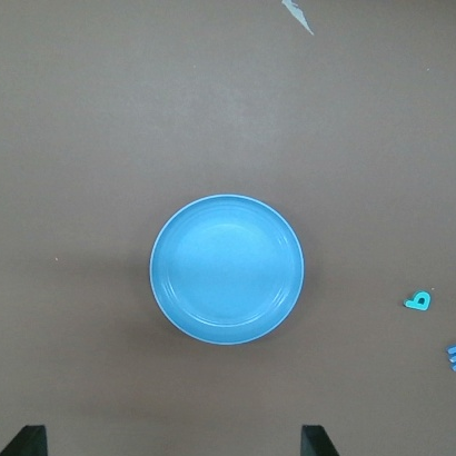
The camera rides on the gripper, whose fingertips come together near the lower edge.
Operator: How far would the fingers have to move in a straight line to touch the blue plate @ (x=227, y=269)?
Robot: about 16.2 in
